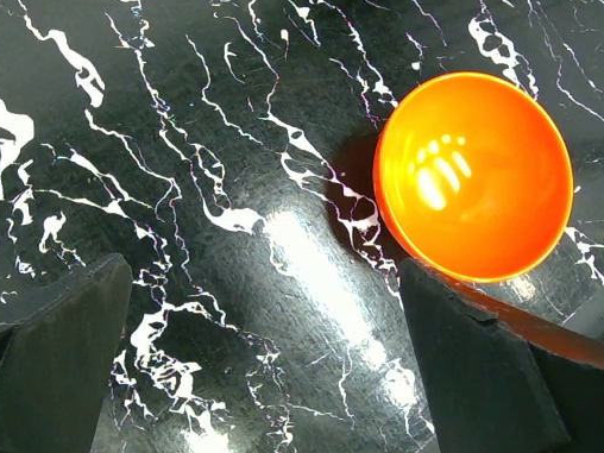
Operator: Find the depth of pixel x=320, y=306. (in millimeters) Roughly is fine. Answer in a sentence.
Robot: Pixel x=320, y=306 appears at a camera distance of 278 millimetres.
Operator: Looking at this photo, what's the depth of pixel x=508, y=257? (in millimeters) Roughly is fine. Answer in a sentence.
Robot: From the viewpoint of this photo, pixel x=508, y=257 is 256 millimetres away.
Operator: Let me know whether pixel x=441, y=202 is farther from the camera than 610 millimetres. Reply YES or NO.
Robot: NO.
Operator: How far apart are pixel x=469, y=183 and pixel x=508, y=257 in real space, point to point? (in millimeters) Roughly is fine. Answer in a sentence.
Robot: Between pixel x=469, y=183 and pixel x=508, y=257, the distance is 52 millimetres.
